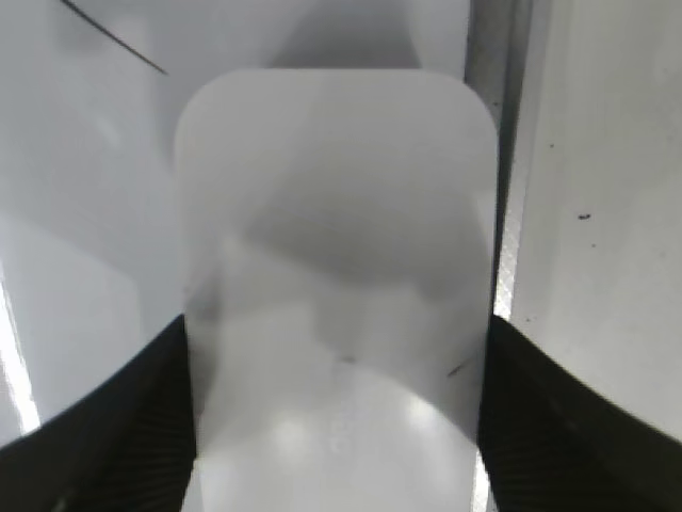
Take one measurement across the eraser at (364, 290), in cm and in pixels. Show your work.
True size ≈ 5.9 cm
Opposite edges: (188, 290), (489, 290)
Size in pixels = 489 - 188 = 301 px
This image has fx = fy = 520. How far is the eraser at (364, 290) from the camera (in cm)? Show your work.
Distance = focal length * true size / size in pixels = 520 * 5.9 / 301 = 10.2 cm
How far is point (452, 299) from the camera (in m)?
0.103
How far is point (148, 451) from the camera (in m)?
0.081
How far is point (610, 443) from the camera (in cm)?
7.1
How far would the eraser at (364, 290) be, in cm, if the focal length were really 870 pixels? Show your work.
Distance = focal length * true size / size in pixels = 870 * 5.9 / 301 = 17.1 cm
